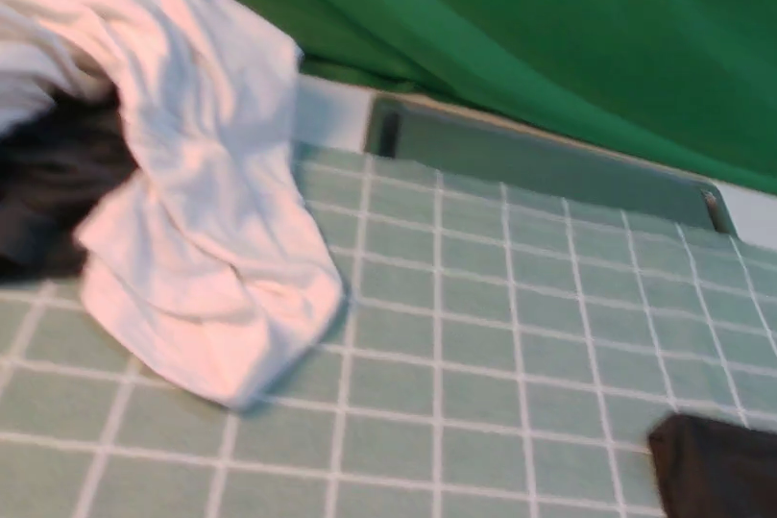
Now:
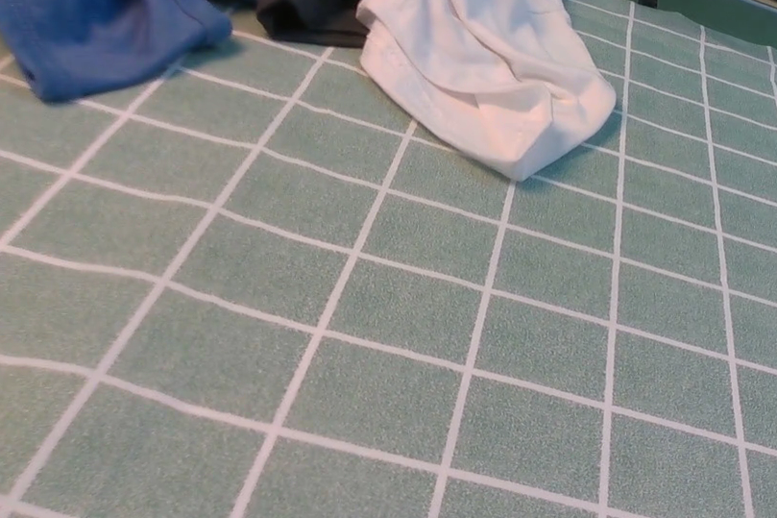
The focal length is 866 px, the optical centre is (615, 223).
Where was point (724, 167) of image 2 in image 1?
[449, 340]
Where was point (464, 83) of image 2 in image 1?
[188, 301]
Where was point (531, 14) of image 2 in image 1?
[259, 199]
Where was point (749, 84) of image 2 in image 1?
[482, 231]
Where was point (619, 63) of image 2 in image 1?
[352, 237]
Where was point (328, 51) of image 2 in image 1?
[47, 288]
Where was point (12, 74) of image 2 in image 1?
out of view
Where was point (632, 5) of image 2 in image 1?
[370, 158]
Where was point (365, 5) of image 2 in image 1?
[80, 240]
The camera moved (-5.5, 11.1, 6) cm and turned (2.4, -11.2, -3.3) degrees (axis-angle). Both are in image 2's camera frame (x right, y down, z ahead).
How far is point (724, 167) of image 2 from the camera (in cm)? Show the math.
Same point in image 1: (449, 340)
Lens distortion: small
With the camera's turn undone = (449, 340) rotated by (-2.4, 11.2, 3.3) degrees = (612, 370)
Parallax in y = 370 − 167 = 203 px
Pixels from centre = 370 − 223 = 147 px
Depth = (focal length × move down − pixels from centre × move ahead) / parallax = (866 × 11.1 − 147 × 6) / 203 = (9612.6 − 882) / 203 = 8730.6 / 203 = 43.0 cm
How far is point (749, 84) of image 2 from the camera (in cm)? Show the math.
Same point in image 1: (482, 231)
Lens distortion: small
With the camera's turn undone = (482, 231) rotated by (-2.4, 11.2, 3.3) degrees = (651, 264)
Parallax in y = 264 − 84 = 180 px
Pixels from centre = 264 − 223 = 41 px
Depth = (focal length × move down − pixels from centre × move ahead) / parallax = (866 × 11.1 − 41 × 6) / 180 = (9612.6 − 246) / 180 = 9366.6 / 180 = 52.0 cm
